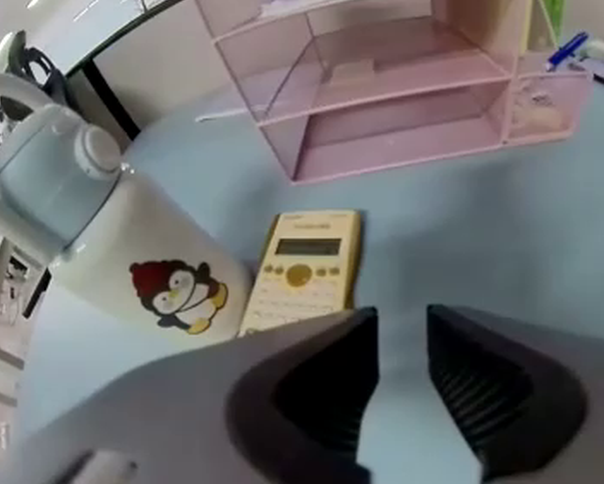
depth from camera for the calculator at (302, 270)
0.203 meters.
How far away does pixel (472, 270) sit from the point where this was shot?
0.157 meters.
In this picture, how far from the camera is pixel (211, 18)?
0.150 meters.
